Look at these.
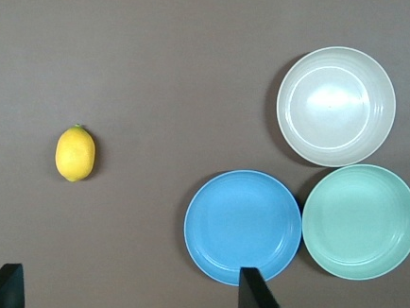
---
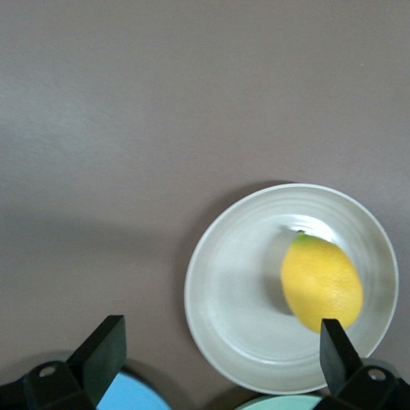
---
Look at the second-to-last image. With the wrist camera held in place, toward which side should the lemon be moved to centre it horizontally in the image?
Right.

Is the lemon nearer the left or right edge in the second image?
Right.

